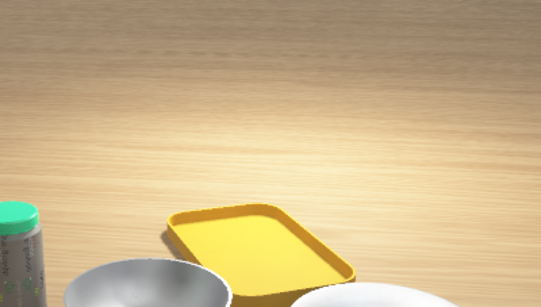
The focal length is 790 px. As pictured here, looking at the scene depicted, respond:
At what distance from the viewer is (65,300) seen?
2.696 feet

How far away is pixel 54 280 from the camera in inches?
38.59

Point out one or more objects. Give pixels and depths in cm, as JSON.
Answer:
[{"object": "tray", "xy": [257, 253], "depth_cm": 108.5}, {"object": "jar", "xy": [11, 269], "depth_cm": 81.0}]

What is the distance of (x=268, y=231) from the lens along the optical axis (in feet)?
3.802

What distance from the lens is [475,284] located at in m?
1.038

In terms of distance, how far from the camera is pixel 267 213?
1.217 m

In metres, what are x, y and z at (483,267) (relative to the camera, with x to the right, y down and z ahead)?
(0.283, 0.153, 1.090)

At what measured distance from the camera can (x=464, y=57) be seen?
2519 mm

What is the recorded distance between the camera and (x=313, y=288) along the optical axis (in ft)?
3.145

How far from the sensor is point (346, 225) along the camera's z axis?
47.48 inches

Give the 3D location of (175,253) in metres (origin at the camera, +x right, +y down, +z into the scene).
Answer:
(-0.131, 0.138, 1.078)
